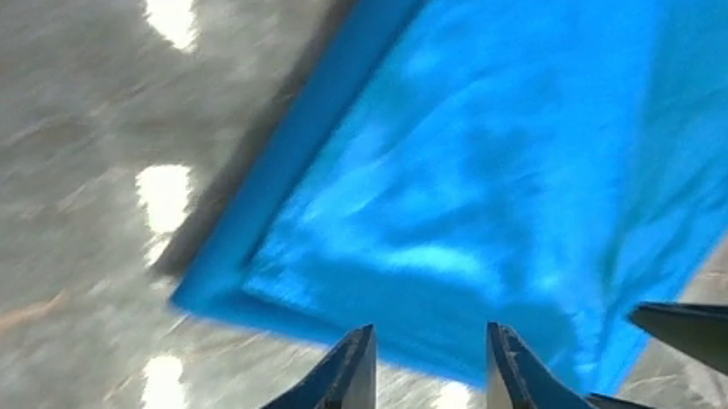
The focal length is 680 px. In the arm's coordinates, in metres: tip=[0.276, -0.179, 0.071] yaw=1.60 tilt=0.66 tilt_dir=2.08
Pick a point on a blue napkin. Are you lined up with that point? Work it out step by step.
Blue napkin: at (602, 28)
Going straight down, the gripper lands at: (311, 228)
Error right in the picture ~ 0.112 m
Error up in the picture ~ 0.037 m
Picture right, in the arm's axes = (cos(yaw), sin(yaw)) = (cos(1.60), sin(1.60)) = (-0.029, 1.000)
Picture up, in the arm's axes = (-sin(yaw), cos(yaw)) = (-1.000, -0.029)
Move = error right * picture right + error up * picture up = 0.112 * (-0.029, 1.000) + 0.037 * (-1.000, -0.029) = (-0.040, 0.111) m
Goal = tip + move = (0.276, -0.179) + (-0.040, 0.111) = (0.236, -0.068) m
Distance to move = sqrt((-0.040)**2 + 0.111**2) = 0.118 m
Lined up (within 0.02 m)? 0.118 >= 0.02, so no
